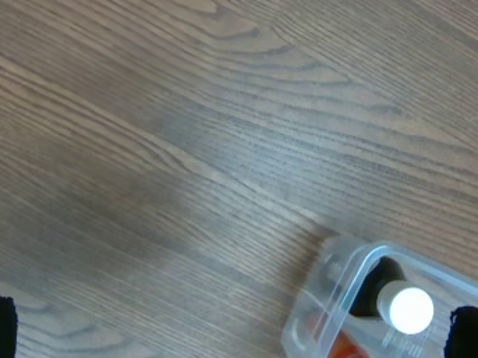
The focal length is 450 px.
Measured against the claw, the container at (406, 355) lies right.
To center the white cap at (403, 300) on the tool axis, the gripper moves 4 inches right and 5 inches down.
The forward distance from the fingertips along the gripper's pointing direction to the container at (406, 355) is 9 inches.
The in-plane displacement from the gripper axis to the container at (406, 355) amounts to 6 inches right and 10 inches down.
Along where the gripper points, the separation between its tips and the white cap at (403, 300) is 6 inches.
